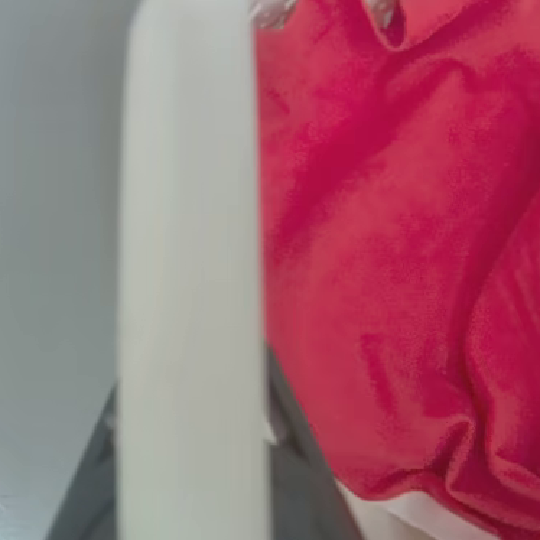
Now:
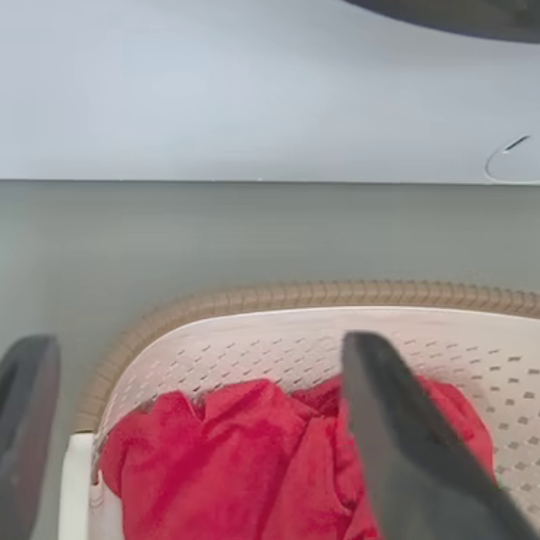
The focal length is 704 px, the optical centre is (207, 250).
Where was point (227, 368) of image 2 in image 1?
out of view
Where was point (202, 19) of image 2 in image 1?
out of view
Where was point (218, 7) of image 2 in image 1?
out of view
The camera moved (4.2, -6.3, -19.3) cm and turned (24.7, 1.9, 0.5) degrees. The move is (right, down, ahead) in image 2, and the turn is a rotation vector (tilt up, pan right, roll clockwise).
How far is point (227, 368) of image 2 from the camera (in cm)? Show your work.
Match in image 1: out of view, so can't triangulate
Depth ~ 37.6 cm
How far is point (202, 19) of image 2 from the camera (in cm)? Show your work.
Match in image 1: out of view, so can't triangulate
Depth ~ 28.2 cm
